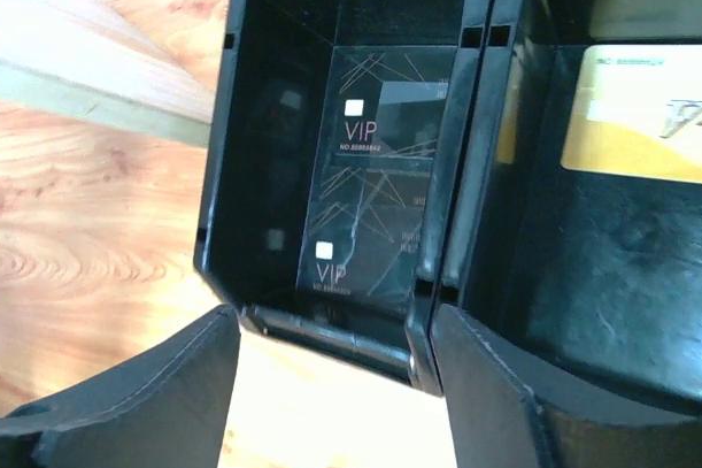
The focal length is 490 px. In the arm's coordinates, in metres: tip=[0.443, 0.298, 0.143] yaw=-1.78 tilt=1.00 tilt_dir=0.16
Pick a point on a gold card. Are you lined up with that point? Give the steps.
Gold card: at (695, 114)
Going straight down, the gripper lands at: (446, 302)
Offset right in the picture ~ 0.108 m
Offset up in the picture ~ 0.079 m
Picture right, in the arm's axes = (cos(yaw), sin(yaw)) = (cos(-1.78), sin(-1.78)) = (-0.208, -0.978)
Picture up, in the arm's axes = (-sin(yaw), cos(yaw)) = (0.978, -0.208)
Move = offset right * picture right + offset up * picture up = 0.108 * (-0.208, -0.978) + 0.079 * (0.978, -0.208) = (0.055, -0.122) m
Goal = tip + move = (0.443, 0.298) + (0.055, -0.122) = (0.498, 0.176) m
Length of the move = sqrt(0.055**2 + (-0.122)**2) = 0.134 m
Lined up (within 0.02 m)? 0.134 >= 0.02, so no
